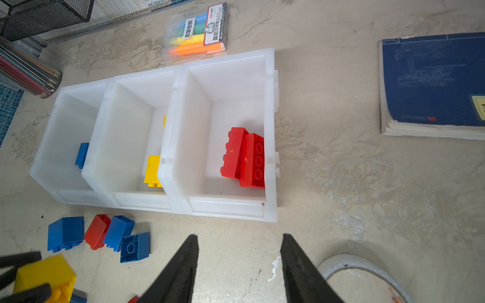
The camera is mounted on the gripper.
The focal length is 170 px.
To push the red lego at [95, 235] off the nearer of the photo's left and right edges, which side of it do I poke, left or right?
Answer:
right
Is a leftward sweep from the image centre the one that risks meeting the smooth white bin at [54, 171]?
Answer:
yes
